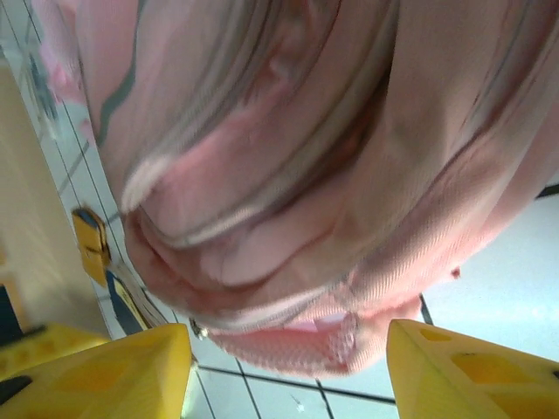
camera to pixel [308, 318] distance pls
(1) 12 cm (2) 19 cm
1
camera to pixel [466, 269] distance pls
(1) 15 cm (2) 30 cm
1
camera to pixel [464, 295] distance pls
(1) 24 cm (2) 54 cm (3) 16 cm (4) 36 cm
3
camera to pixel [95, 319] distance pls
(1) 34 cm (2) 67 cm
2
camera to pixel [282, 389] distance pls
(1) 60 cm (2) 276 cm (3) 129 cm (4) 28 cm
4
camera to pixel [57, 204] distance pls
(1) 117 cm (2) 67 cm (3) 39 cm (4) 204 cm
2
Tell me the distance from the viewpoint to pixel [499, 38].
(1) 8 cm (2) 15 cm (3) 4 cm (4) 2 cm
1
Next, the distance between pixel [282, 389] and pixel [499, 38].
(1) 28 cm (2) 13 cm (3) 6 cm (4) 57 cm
1
